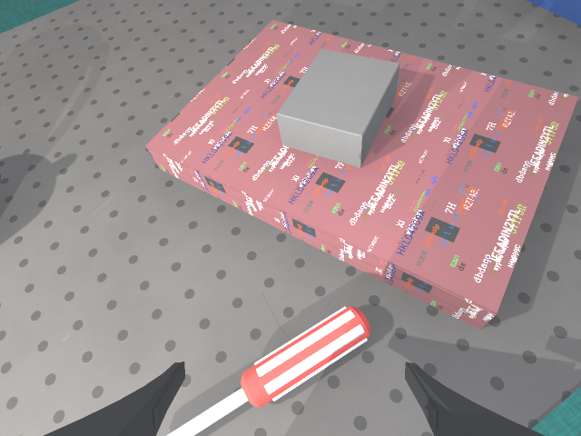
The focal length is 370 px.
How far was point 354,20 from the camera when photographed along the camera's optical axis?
1.187 ft

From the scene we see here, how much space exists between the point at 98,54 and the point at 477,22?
370 mm

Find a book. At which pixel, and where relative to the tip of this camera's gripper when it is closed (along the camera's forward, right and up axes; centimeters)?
(412, 183), offset (9.9, 7.2, 7.1)

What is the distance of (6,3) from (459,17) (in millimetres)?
2535

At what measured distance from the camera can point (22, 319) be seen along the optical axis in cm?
23.8

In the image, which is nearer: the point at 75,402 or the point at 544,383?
the point at 544,383

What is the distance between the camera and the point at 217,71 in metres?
0.35

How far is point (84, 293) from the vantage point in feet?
0.79

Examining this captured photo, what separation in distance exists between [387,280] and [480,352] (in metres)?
0.06

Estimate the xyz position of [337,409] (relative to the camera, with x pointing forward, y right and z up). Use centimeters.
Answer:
(18.9, 2.4, -9.7)

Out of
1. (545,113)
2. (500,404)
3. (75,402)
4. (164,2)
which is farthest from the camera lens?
(164,2)

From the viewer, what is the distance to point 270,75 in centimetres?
29.2

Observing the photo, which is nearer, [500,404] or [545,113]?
[500,404]

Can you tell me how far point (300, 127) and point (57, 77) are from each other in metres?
0.29

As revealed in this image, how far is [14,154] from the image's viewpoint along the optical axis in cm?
32.1

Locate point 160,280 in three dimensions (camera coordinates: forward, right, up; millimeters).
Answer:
(240, -84, -40)

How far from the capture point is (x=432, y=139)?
23.9 cm

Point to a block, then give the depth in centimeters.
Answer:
(339,106), 22.4 centimeters

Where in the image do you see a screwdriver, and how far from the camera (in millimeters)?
[290,365], 185 millimeters

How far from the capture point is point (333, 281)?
22.5 centimetres
